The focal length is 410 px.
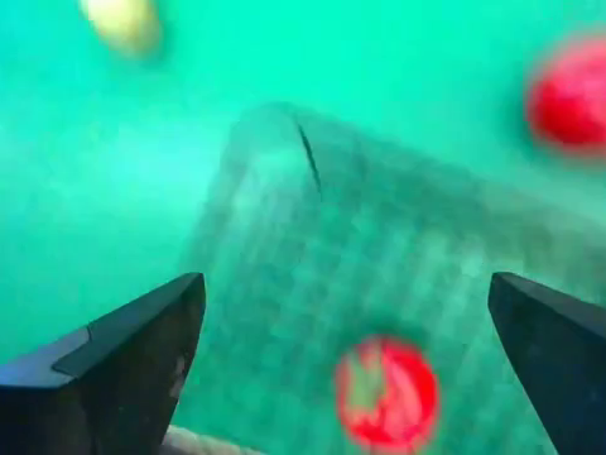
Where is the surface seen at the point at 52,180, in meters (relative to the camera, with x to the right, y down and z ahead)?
(-0.213, -0.040, 0.356)

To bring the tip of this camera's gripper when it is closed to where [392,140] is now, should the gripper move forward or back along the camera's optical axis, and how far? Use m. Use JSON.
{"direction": "forward", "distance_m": 0.196}

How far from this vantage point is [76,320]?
36.9 centimetres

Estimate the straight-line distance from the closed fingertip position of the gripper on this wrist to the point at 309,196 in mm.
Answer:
221

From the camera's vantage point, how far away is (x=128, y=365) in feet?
0.24

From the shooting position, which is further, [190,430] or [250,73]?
[190,430]

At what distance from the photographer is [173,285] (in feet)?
0.32

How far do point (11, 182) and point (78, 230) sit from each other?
0.07 m

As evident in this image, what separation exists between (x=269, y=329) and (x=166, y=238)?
115mm

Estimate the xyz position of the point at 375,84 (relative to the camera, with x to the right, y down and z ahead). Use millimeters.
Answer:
(54, -106, 302)

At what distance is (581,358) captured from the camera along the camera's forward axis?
73mm

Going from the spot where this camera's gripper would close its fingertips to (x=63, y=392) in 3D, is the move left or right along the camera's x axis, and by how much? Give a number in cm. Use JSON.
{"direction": "left", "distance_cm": 4.8}

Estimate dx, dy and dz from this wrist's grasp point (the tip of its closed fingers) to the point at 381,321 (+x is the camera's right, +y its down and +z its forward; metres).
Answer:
(0.049, 0.057, 0.219)

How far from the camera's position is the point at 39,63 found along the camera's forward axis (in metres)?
0.34

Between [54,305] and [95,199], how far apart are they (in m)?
0.11

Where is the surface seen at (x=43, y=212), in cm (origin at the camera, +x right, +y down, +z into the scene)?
(-22.4, -1.2, 36.1)

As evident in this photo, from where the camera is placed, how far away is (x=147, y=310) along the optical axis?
0.08 meters

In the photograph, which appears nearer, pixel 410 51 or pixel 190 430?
pixel 410 51

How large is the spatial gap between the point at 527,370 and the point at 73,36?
1.278ft

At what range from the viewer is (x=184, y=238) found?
343 mm

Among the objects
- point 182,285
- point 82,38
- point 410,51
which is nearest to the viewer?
point 182,285

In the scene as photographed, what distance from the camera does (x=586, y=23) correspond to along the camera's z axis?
273mm

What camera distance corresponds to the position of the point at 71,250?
1.184 ft

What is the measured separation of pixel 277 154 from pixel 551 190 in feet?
0.68

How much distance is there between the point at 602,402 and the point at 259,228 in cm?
28.2

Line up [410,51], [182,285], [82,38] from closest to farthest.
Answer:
[182,285]
[410,51]
[82,38]
